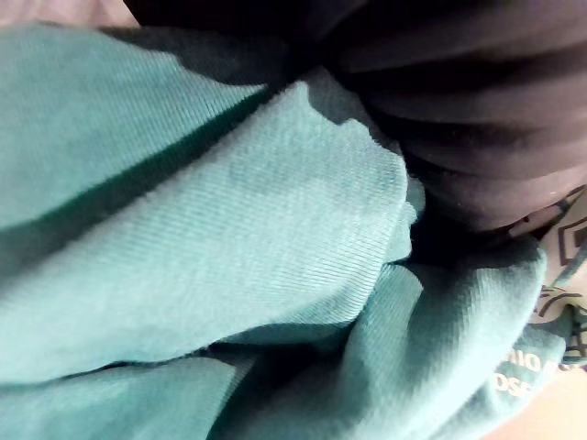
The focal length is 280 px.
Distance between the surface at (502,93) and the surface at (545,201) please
Between the surface at (502,93) and the surface at (545,201), the distance is 2.9 cm.
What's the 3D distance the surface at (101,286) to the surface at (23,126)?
The real-world distance between the surface at (101,286) and the surface at (23,126) is approximately 2.6 cm.
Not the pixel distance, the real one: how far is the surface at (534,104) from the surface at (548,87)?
The surface at (548,87) lies at a distance from the surface at (534,104) of about 0.5 cm.
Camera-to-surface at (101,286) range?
Seen from the camera, the surface at (101,286) lies at a depth of 3.8 cm.
